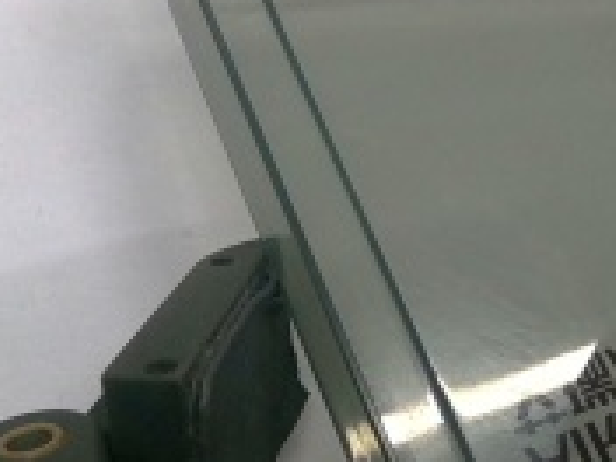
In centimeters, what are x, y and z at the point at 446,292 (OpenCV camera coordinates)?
(2.0, 0.9, 10.8)

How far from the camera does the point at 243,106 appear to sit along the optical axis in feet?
0.368

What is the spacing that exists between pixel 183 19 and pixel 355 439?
0.235 feet

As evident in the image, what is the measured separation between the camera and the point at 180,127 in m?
0.125

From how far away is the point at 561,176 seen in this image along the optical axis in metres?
0.132

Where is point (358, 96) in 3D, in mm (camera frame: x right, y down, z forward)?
(9, -21, 124)

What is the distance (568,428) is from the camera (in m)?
0.102

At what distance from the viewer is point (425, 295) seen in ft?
0.348

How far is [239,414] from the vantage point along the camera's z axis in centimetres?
7.5

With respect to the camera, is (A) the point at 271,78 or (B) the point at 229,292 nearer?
(B) the point at 229,292

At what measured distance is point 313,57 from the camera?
0.125 metres

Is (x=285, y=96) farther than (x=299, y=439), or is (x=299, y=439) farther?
(x=285, y=96)

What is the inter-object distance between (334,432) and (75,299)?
0.134ft

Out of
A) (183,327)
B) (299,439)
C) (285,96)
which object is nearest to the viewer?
(183,327)

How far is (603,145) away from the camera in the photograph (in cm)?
14.2

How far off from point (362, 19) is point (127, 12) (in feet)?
0.128
